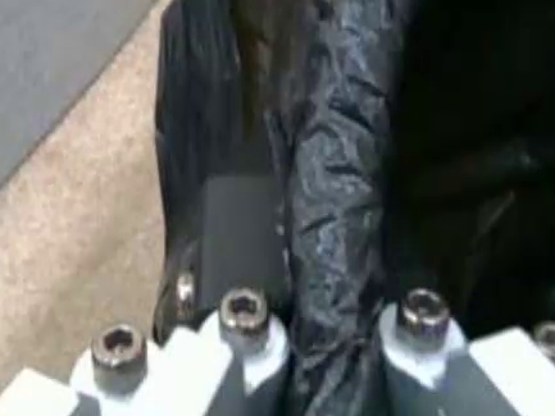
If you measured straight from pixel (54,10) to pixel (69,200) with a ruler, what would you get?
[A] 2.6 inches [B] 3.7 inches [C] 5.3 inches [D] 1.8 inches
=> C
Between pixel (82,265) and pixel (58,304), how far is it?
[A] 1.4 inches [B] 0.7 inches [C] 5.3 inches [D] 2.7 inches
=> A
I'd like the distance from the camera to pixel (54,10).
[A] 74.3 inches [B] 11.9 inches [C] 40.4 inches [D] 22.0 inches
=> D
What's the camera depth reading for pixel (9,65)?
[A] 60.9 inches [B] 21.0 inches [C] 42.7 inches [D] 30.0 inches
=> B
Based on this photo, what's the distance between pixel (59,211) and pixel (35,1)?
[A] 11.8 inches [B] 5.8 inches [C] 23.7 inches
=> B
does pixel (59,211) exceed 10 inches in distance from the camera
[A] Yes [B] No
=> A
